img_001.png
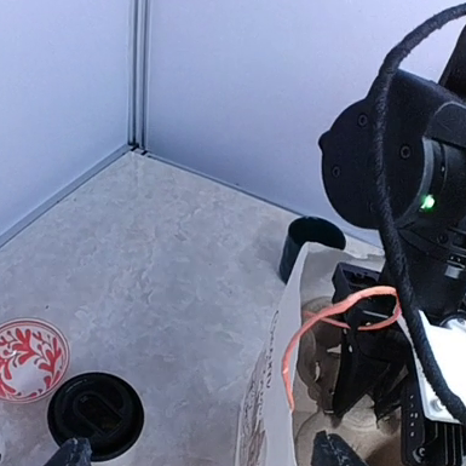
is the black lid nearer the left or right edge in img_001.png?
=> left
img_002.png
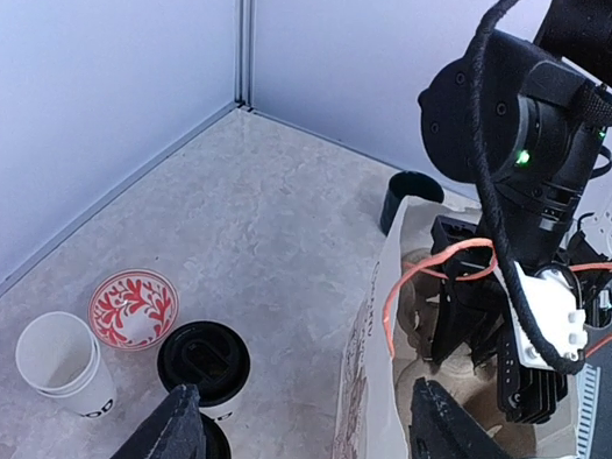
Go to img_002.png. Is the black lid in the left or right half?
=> left
